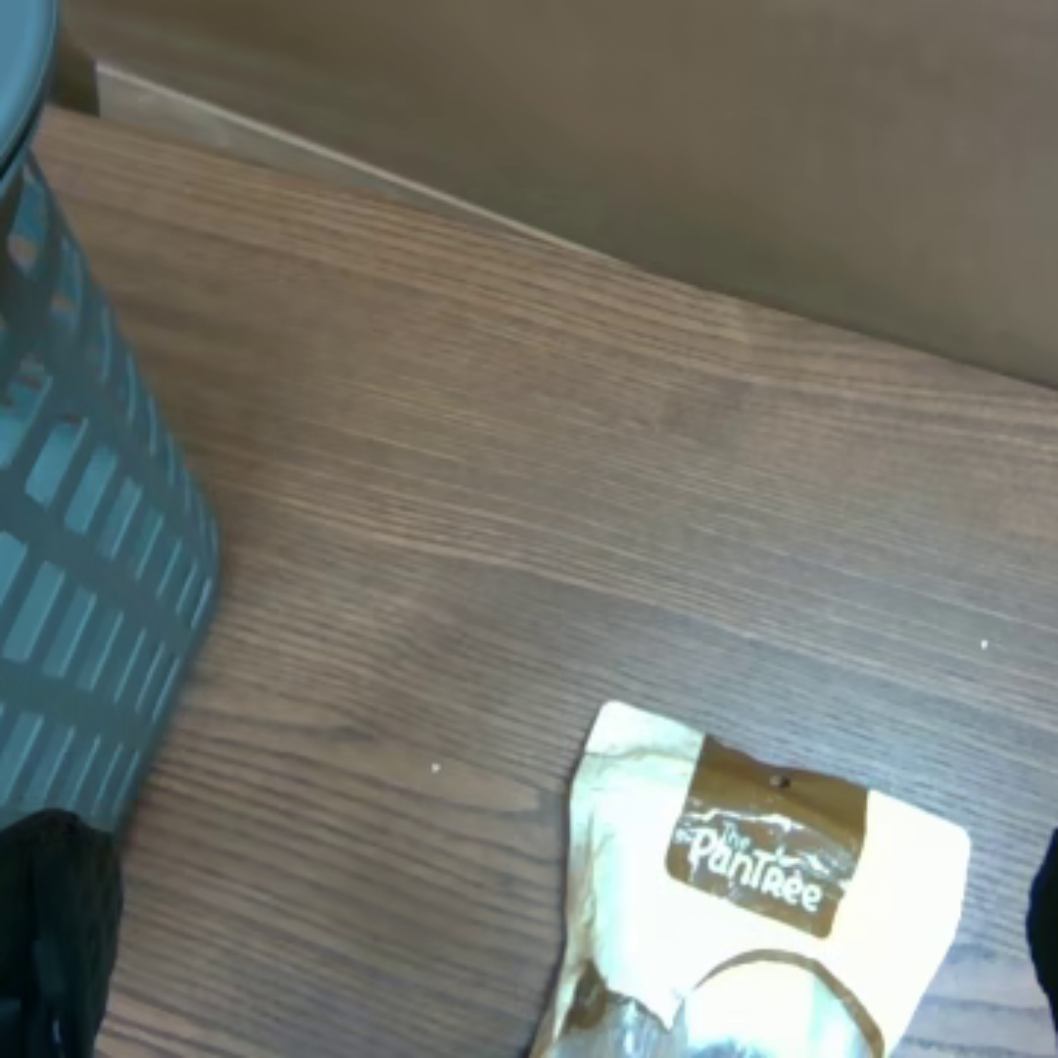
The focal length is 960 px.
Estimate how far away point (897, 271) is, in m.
0.446
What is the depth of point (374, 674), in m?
0.407
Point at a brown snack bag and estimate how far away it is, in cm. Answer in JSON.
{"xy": [768, 883], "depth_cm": 35.7}
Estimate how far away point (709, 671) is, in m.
0.409
